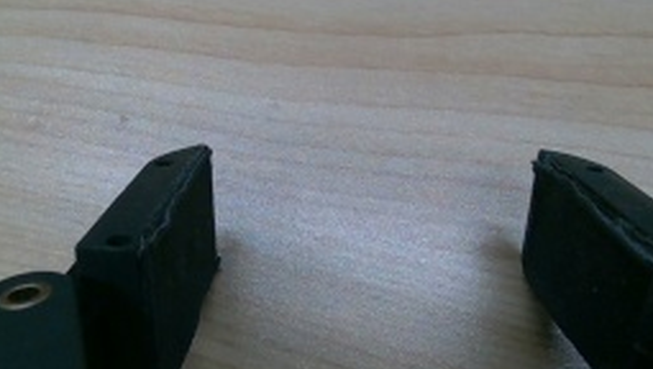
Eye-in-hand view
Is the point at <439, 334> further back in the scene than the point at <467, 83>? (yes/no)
No
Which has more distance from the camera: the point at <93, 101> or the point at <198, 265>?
point at <93, 101>
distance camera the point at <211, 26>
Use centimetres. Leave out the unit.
13.5
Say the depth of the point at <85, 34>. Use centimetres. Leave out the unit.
13.4
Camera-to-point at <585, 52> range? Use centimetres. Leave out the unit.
13.3
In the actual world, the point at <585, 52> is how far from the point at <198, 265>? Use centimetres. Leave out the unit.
10.5
